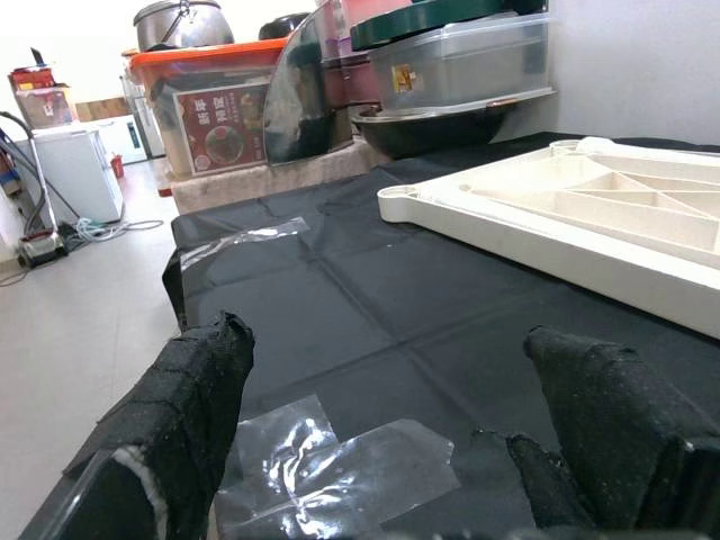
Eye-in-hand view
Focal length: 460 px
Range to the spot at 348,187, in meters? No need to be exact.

~0.79 m.

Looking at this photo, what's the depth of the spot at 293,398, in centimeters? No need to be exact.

~31 cm.

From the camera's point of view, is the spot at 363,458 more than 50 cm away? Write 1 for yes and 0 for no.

0

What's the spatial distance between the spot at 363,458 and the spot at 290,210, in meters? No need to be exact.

~0.52 m.

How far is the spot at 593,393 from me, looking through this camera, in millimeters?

~78 mm.

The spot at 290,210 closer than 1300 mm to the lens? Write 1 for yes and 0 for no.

1

